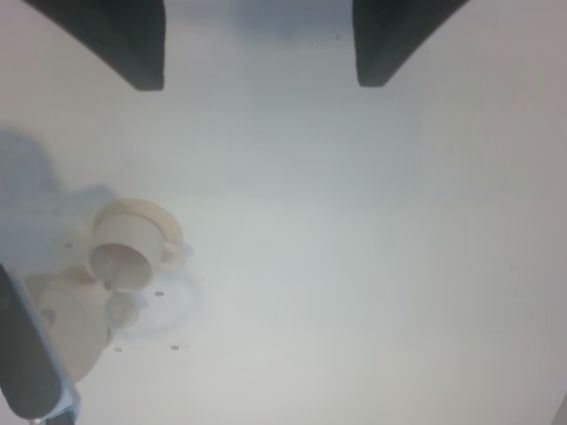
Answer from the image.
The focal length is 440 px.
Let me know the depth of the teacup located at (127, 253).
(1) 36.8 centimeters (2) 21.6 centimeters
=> (1)
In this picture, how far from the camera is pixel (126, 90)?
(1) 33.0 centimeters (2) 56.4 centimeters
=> (1)
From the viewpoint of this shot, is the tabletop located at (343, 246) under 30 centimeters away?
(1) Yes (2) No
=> (2)
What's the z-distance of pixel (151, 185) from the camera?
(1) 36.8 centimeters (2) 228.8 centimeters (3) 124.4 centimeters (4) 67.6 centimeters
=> (1)
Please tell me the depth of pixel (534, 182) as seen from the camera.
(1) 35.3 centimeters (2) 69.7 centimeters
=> (1)
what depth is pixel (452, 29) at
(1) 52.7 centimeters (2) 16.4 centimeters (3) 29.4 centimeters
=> (3)
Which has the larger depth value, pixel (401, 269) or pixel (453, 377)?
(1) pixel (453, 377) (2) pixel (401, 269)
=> (1)
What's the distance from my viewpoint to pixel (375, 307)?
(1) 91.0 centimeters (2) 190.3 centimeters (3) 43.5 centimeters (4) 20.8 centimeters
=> (3)
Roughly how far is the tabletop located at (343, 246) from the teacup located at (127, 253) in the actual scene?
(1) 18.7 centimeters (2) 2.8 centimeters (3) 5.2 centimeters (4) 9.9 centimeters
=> (1)
